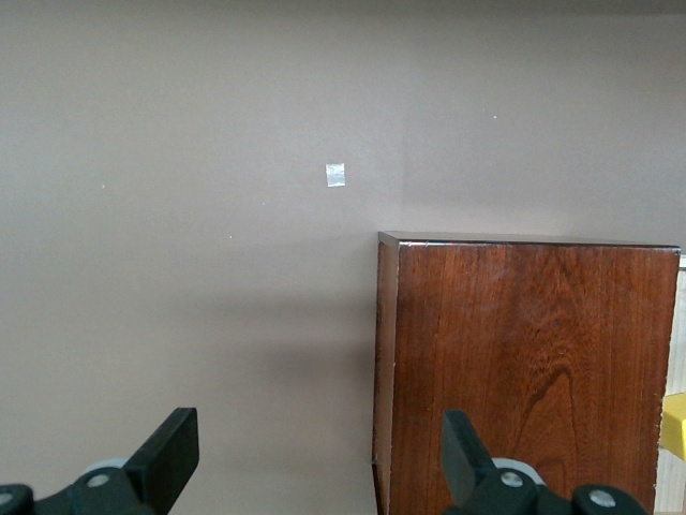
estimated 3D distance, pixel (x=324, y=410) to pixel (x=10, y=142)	56.1 cm
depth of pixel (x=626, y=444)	39.0 cm
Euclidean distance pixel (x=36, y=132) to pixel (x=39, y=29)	13.0 cm
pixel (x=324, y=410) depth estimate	59.6 cm
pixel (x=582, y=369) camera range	38.1 cm
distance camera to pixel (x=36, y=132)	54.9 cm
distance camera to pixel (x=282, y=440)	59.9 cm
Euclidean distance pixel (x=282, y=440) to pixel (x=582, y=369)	41.2 cm
